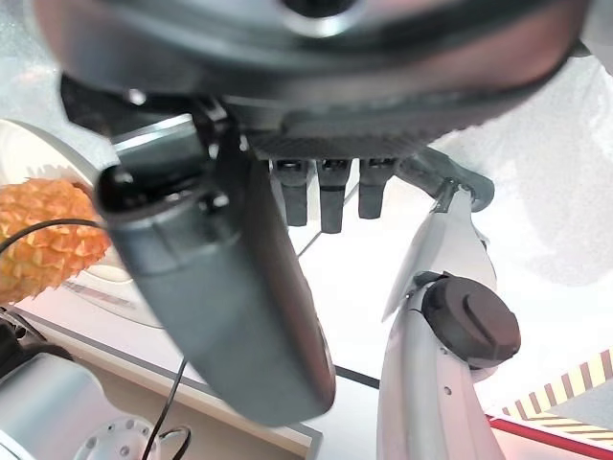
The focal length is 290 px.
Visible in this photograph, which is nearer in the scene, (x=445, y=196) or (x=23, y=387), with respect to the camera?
(x=23, y=387)

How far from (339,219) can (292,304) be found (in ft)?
0.442

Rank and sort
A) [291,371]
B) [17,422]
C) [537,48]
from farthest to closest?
[17,422] → [291,371] → [537,48]

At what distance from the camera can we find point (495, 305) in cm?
26.1

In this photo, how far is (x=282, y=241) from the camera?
0.061 metres

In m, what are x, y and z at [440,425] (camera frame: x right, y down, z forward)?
(0.086, 0.119, 0.182)

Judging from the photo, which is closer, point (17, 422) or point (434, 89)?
point (434, 89)

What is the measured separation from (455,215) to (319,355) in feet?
1.383

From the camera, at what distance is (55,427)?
213 mm

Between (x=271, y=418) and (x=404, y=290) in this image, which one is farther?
(x=404, y=290)

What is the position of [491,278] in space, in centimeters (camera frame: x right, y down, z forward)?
(21.1, 4.4, 32.4)

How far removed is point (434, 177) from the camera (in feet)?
1.733

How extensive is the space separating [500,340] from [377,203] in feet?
0.535

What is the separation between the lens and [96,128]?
47 mm

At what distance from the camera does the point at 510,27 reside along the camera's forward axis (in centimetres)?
3.8

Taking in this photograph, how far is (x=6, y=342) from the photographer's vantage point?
22.7cm

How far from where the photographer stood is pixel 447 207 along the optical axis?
0.447 m

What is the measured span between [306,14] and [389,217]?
24.03 inches

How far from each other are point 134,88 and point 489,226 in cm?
66.4

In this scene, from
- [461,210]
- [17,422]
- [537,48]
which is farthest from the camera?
[461,210]

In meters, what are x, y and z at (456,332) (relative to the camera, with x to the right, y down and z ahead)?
(0.122, 0.075, 0.232)

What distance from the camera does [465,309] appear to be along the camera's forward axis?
0.246 m
